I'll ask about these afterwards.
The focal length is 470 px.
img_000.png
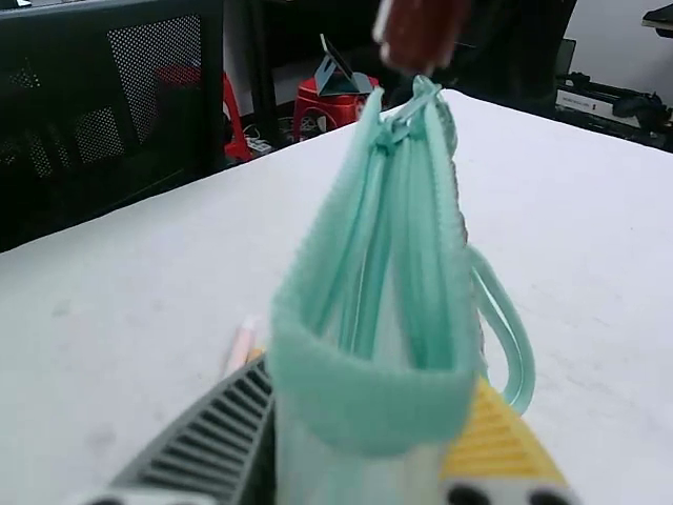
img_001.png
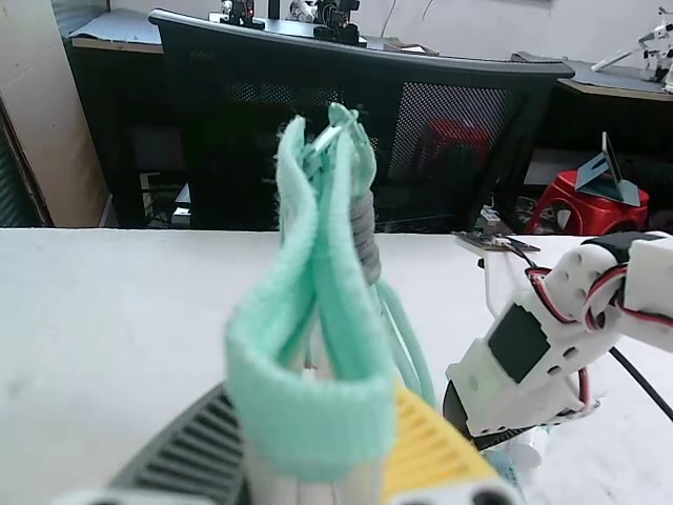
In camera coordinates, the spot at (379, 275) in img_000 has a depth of 12.1cm.
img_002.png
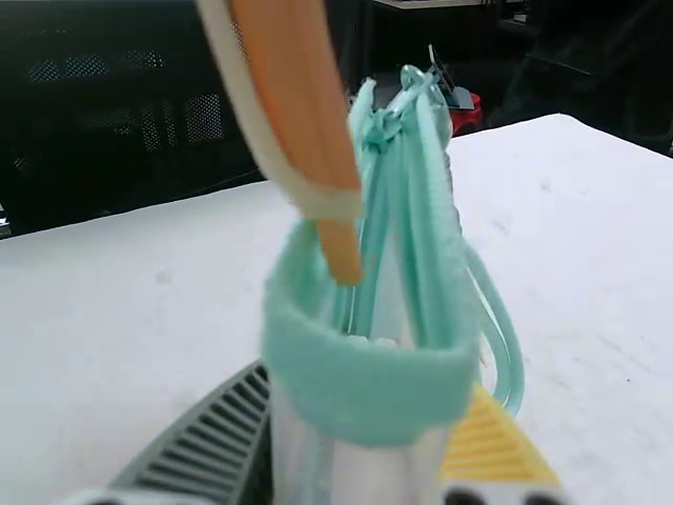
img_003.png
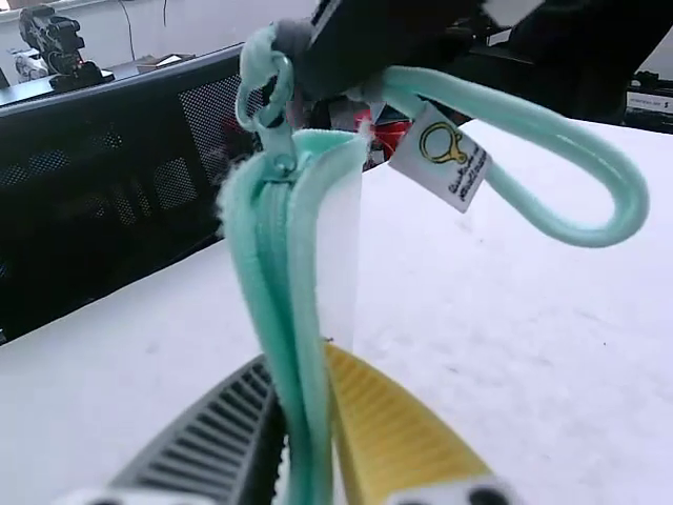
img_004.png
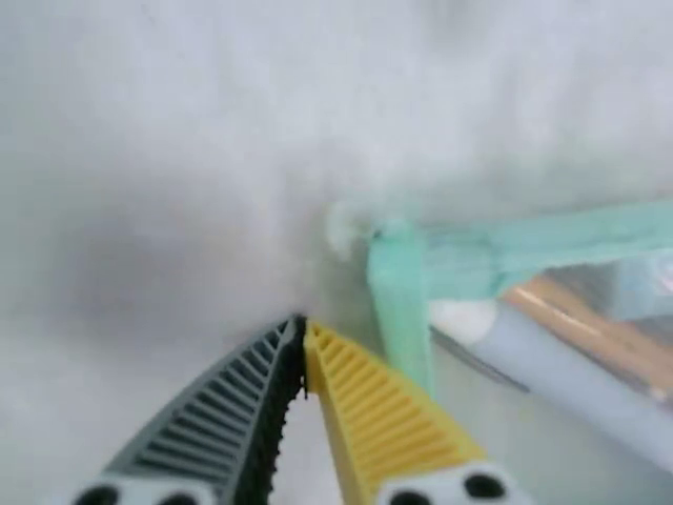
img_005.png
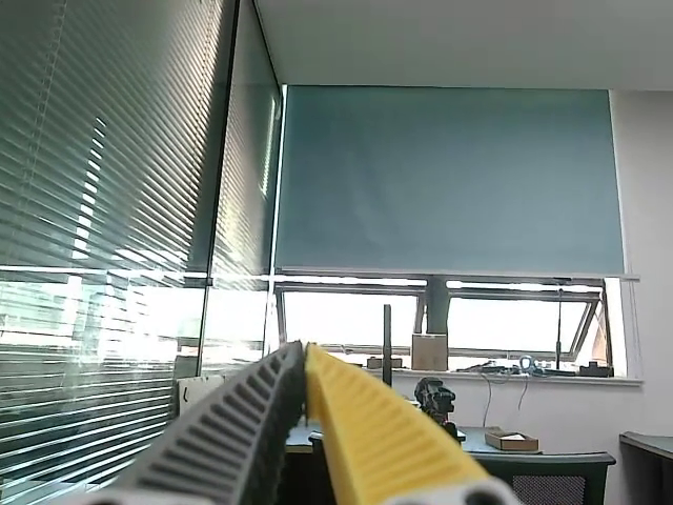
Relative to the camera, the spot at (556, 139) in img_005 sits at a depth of 208.8cm.
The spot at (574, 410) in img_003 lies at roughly 29.7cm from the camera.
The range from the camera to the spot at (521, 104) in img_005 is 209.7cm.
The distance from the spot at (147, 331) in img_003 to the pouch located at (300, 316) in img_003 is 34.7cm.
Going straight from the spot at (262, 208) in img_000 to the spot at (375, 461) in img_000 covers 39.8cm.
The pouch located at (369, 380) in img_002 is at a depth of 7.5cm.
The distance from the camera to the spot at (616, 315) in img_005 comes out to 213.0cm.
